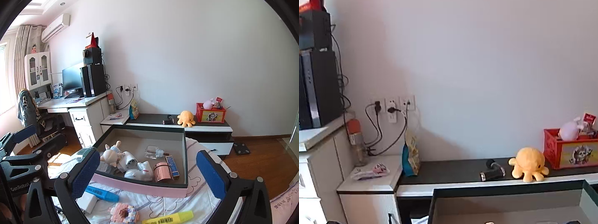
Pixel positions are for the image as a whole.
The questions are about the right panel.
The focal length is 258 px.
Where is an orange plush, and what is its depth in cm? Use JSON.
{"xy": [528, 164], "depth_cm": 119.9}
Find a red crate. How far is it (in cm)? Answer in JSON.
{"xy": [576, 150], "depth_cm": 125.9}
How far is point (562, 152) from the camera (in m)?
1.265
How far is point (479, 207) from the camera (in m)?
0.451
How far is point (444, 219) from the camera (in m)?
0.444
